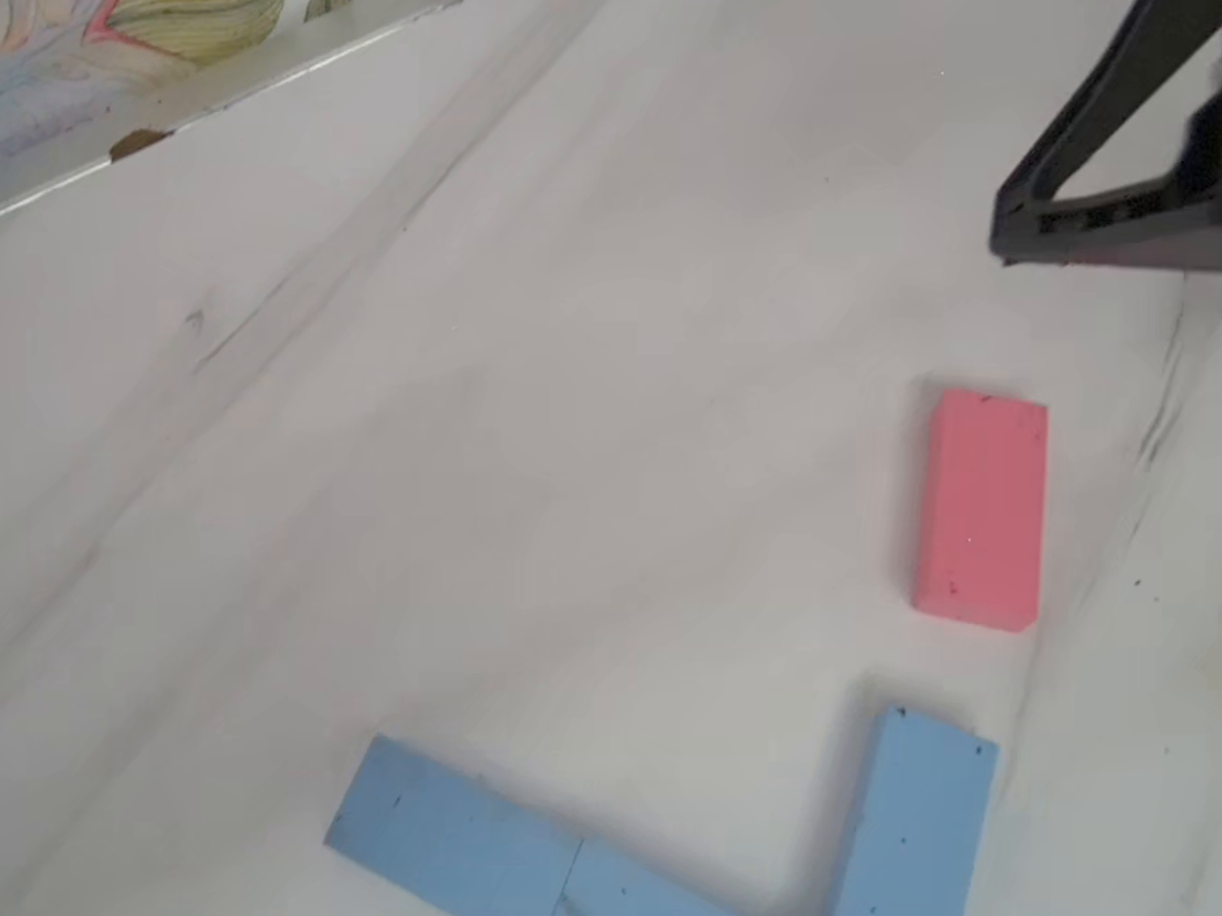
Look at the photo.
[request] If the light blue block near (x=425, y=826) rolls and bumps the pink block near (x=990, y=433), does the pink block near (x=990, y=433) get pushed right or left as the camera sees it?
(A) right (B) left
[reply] (A)
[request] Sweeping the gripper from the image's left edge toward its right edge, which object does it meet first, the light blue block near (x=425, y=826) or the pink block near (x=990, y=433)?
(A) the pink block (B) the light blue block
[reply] (B)
